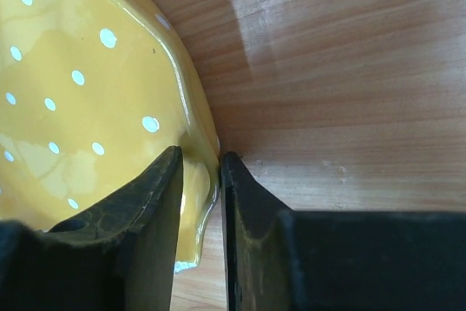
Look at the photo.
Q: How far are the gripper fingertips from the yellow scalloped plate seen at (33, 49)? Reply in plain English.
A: Around 87 mm, I'd say.
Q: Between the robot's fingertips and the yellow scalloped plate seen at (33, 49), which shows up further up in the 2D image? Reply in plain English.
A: In the 2D image, the yellow scalloped plate seen at (33, 49) appears further up.
